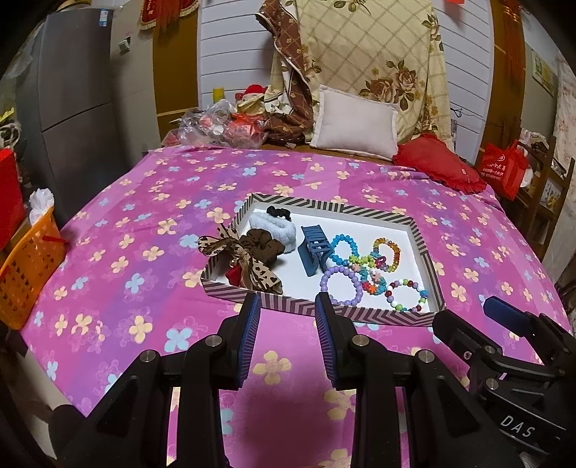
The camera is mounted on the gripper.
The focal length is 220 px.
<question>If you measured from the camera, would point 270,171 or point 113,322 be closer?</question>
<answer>point 113,322</answer>
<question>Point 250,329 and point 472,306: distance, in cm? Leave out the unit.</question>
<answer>38.0</answer>
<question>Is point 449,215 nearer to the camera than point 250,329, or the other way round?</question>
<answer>point 250,329</answer>
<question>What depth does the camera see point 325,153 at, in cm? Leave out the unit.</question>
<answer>88.6</answer>
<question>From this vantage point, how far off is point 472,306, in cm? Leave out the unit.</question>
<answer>26.8</answer>
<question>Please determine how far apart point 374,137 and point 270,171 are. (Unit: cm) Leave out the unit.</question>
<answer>57.1</answer>
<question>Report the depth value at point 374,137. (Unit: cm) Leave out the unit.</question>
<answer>86.4</answer>
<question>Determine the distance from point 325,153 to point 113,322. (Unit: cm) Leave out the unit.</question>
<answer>91.9</answer>
